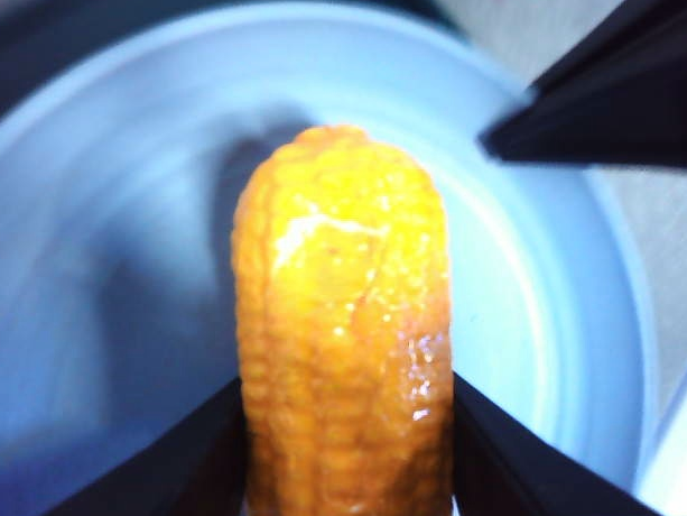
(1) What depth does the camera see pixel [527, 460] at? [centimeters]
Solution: 8.0
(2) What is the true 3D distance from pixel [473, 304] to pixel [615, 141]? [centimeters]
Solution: 6.7
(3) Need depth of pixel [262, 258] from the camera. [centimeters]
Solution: 10.0
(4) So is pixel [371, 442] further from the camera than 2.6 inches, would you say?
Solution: Yes
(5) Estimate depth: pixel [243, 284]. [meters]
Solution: 0.103
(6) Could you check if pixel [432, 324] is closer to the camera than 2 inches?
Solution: No
